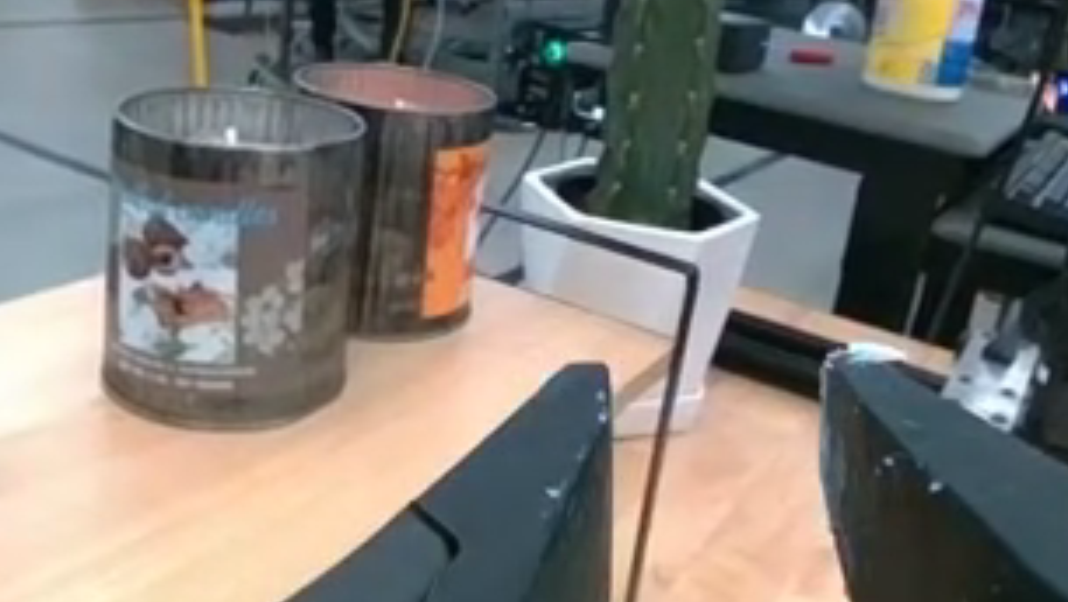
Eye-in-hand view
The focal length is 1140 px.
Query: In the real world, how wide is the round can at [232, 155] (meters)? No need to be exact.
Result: Approximately 0.07 m
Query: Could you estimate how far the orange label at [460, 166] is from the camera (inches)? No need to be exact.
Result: Approximately 16 in
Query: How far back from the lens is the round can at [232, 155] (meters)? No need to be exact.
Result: Approximately 0.32 m
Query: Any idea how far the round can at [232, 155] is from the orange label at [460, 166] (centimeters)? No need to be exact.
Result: Approximately 11 cm
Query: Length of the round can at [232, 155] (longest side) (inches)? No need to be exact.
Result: Approximately 4 in
